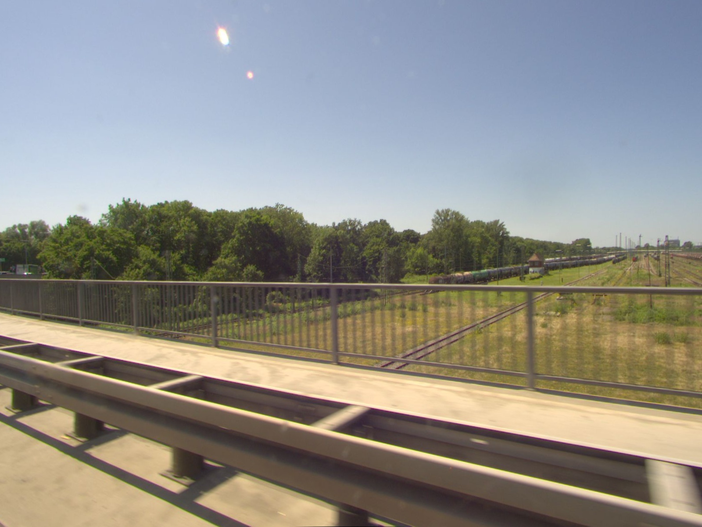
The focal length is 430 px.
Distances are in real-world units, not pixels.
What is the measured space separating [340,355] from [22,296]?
108 feet

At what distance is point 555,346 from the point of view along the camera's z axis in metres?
45.4

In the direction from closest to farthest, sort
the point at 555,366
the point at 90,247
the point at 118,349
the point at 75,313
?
the point at 118,349, the point at 75,313, the point at 555,366, the point at 90,247

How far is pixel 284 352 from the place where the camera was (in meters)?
45.5

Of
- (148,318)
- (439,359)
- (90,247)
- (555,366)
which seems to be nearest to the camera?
(148,318)

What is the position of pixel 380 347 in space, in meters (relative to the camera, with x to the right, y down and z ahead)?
(3.16, 8.72, 46.46)

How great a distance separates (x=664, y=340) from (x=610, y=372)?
15.1 meters

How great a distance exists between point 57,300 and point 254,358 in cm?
3248

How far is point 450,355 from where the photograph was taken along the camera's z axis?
4265 cm

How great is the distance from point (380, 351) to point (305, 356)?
781 centimetres

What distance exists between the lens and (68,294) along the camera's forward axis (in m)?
9.94

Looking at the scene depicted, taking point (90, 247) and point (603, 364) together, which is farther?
point (90, 247)

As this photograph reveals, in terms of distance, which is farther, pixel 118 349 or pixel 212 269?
pixel 212 269

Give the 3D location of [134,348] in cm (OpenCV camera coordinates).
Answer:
(-349, 132, 691)

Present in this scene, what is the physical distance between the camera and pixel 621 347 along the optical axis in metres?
44.1

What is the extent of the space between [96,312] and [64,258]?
75.4 meters

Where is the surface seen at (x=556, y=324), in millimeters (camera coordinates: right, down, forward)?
(27915, 7977, 58688)

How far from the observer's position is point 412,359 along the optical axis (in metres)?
43.0

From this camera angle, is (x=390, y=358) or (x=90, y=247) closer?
(x=390, y=358)

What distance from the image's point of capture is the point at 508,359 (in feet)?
131

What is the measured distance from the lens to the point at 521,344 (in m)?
46.9

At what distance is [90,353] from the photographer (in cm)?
669

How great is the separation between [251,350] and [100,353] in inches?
1617
